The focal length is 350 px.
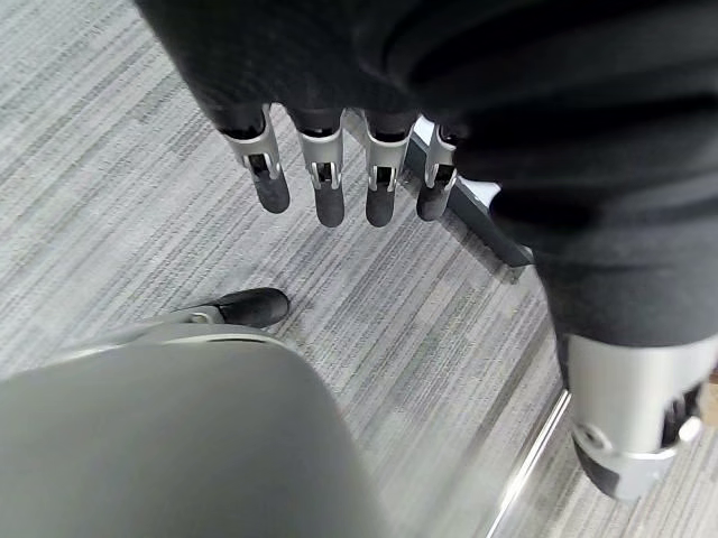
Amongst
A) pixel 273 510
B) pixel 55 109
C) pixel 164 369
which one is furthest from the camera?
pixel 55 109

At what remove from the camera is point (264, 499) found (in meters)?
0.116

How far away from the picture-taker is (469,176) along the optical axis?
0.068m

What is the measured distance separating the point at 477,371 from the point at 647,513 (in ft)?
1.794

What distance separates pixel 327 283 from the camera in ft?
1.863

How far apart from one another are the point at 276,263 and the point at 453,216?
31.9 centimetres

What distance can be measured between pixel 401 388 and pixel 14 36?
73.9cm

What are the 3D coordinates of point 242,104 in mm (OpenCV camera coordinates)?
(-31, -47, 89)

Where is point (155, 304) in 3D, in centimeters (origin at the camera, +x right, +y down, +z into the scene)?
(-30.0, 2.1, 49.9)

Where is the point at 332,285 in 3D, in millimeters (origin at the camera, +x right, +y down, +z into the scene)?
(-56, -7, 570)

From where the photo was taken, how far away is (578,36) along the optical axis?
42 mm

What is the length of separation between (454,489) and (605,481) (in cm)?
64.2

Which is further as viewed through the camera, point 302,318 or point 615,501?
point 615,501

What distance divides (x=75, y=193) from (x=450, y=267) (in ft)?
1.863

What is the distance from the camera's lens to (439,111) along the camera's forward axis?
0.197ft

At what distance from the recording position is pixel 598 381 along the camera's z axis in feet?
0.236

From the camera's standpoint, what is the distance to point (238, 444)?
131mm

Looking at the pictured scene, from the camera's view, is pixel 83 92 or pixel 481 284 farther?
pixel 481 284

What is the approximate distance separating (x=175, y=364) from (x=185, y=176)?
424 mm

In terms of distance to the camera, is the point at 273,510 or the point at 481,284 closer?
the point at 273,510

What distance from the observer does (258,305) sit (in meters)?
0.489

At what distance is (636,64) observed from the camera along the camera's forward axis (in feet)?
0.137

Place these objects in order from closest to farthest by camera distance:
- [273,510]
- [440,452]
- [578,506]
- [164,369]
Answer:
[273,510], [164,369], [440,452], [578,506]
